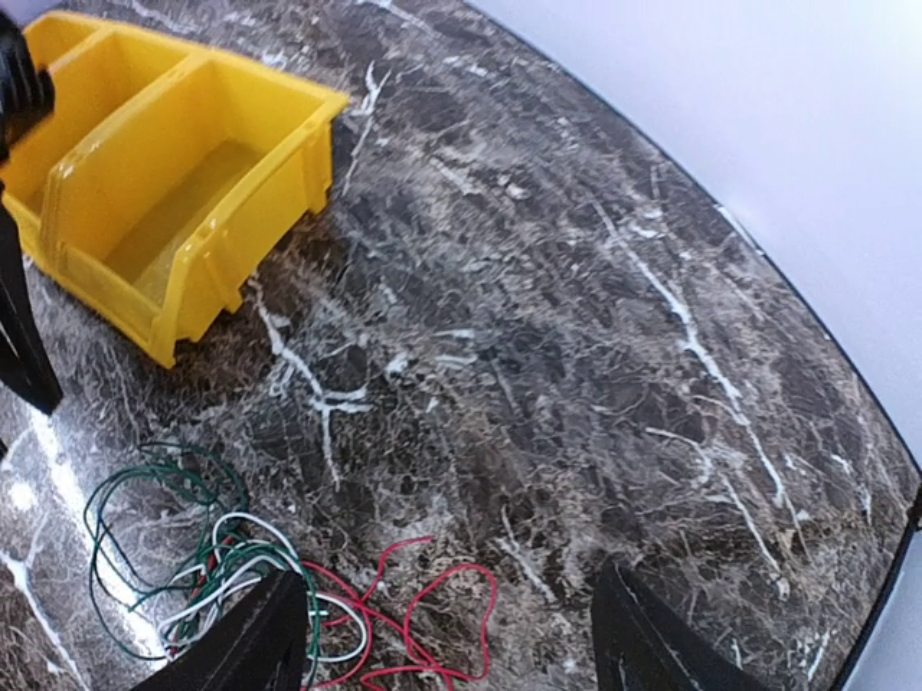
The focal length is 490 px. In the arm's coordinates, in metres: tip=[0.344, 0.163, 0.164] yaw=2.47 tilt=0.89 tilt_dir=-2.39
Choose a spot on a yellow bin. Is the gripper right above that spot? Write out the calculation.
Yellow bin: pixel (180, 154)
Spot straight below the gripper: (394, 575)
Offset right in the picture ~ -0.165 m
Offset up in the picture ~ 0.254 m
Picture right, in the arm's axes = (cos(yaw), sin(yaw)) = (cos(2.47), sin(2.47)) = (-0.783, 0.622)
Picture up, in the arm's axes = (-sin(yaw), cos(yaw)) = (-0.622, -0.783)
Move = offset right * picture right + offset up * picture up = -0.165 * (-0.783, 0.622) + 0.254 * (-0.622, -0.783) = (-0.029, -0.302) m
Target = tip + move = (0.344, 0.163) + (-0.029, -0.302) = (0.315, -0.139) m
Distance to move = sqrt((-0.029)**2 + (-0.302)**2) = 0.303 m
Lined up (within 0.02 m)? 0.303 >= 0.02, so no
